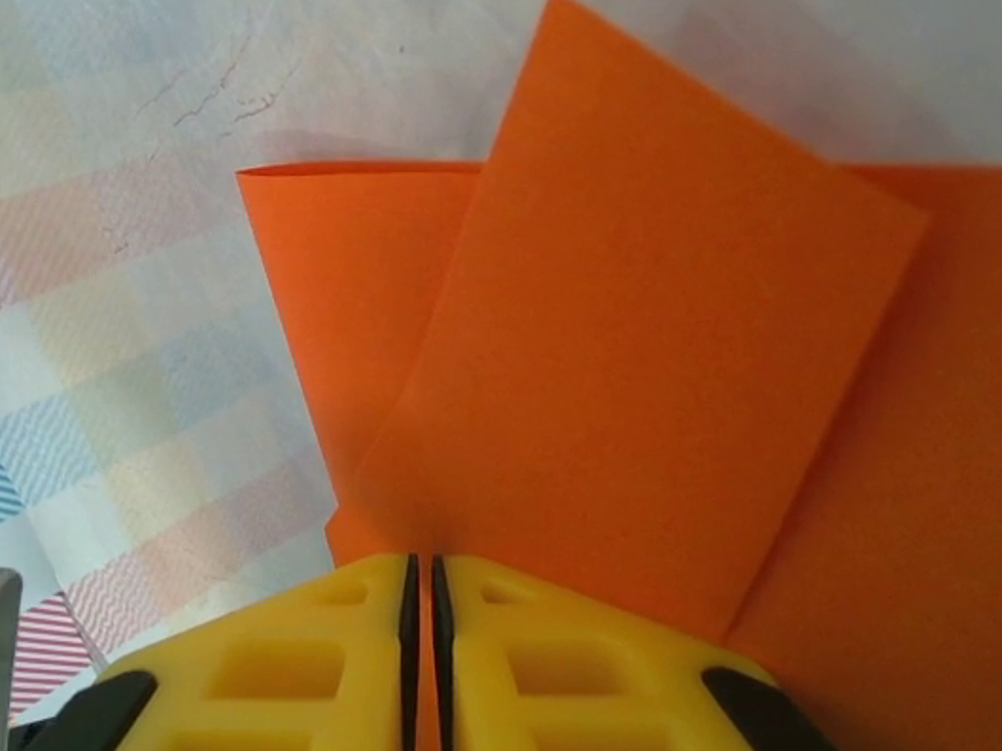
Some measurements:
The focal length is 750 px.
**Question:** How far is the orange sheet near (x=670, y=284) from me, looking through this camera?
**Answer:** 5.4 centimetres

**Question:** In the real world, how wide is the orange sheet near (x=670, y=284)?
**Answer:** 3.3 centimetres

